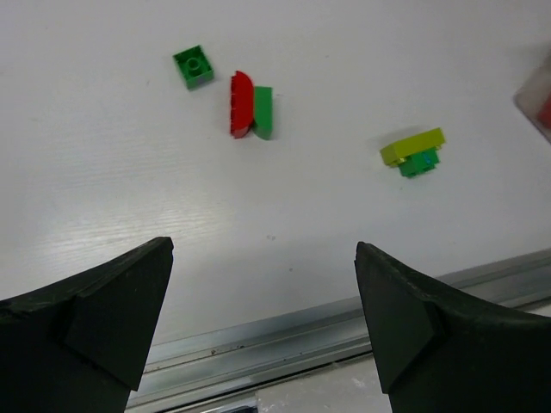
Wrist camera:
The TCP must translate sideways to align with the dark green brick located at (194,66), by 8 cm left.
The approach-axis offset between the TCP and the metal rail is 4 cm.
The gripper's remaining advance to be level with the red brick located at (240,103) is 22 cm.
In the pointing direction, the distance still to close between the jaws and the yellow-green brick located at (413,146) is 21 cm.
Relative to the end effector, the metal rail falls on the right.
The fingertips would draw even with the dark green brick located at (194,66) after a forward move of 26 cm.
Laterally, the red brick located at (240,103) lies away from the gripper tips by 3 cm left.
